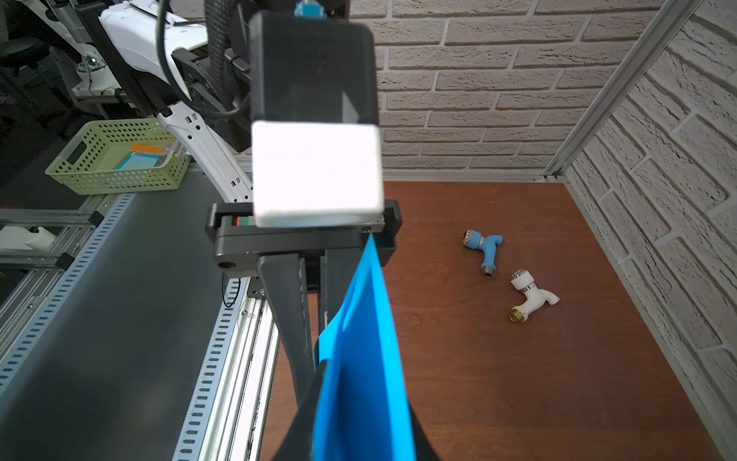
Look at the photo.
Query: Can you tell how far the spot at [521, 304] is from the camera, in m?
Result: Around 0.501 m.
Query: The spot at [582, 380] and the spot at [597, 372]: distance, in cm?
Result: Just about 3.5 cm.
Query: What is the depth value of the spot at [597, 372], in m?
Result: The depth is 0.453 m.
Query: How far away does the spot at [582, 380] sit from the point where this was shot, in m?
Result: Somewhere near 0.447 m.
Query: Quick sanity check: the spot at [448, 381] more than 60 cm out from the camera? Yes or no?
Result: No
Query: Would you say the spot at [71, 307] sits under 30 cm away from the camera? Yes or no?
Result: No
